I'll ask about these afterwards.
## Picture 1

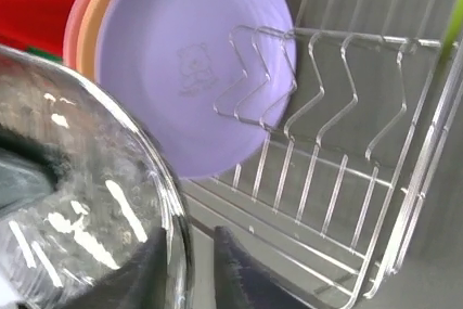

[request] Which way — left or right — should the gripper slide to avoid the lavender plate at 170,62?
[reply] right
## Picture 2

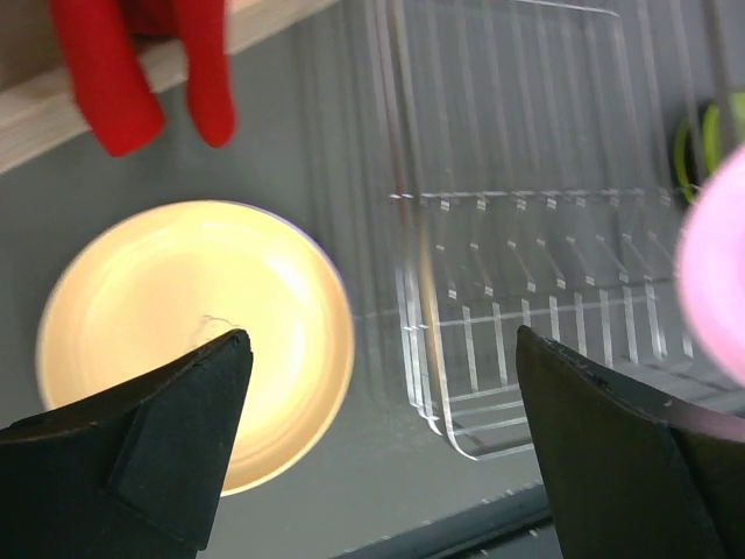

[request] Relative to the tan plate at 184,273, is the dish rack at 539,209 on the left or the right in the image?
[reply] right
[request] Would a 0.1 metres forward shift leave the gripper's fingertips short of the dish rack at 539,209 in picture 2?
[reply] yep
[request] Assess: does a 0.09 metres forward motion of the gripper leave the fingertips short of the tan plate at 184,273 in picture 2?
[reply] yep
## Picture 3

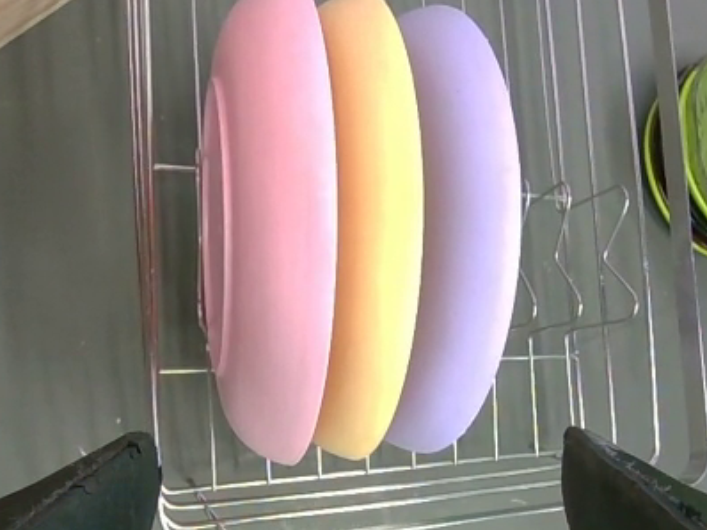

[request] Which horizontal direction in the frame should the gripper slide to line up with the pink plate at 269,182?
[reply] left
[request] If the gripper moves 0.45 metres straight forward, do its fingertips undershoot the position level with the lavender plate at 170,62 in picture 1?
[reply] nope
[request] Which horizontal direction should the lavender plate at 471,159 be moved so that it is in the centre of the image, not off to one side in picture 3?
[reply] left
